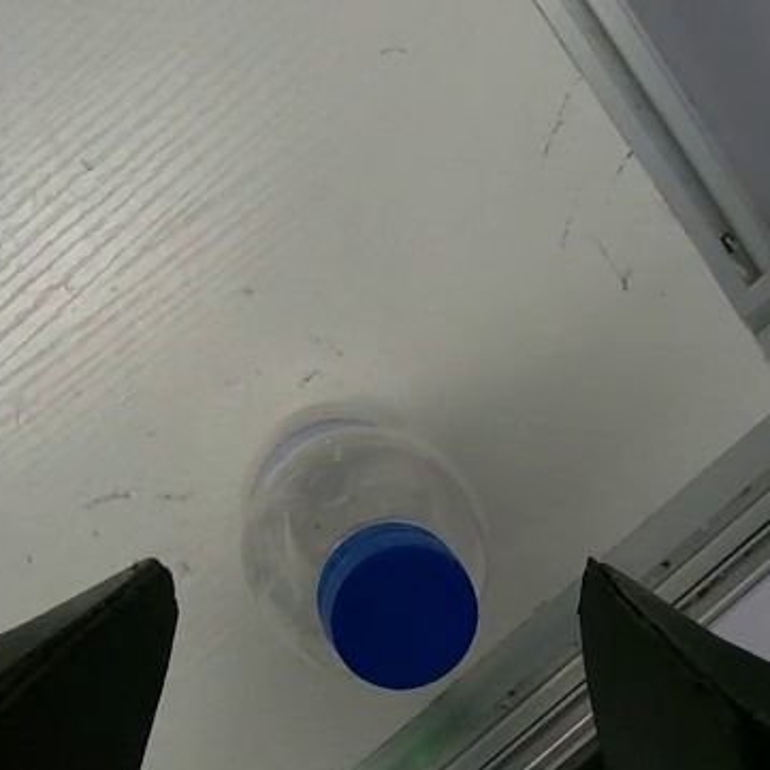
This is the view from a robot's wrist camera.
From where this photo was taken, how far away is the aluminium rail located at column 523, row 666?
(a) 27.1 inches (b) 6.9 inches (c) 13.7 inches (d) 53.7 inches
(c)
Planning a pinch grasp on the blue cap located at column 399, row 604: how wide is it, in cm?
3.0 centimeters
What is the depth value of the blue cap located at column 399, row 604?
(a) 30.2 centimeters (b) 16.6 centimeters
(b)
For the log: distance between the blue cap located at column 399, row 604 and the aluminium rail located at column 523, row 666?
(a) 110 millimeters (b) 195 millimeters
(b)
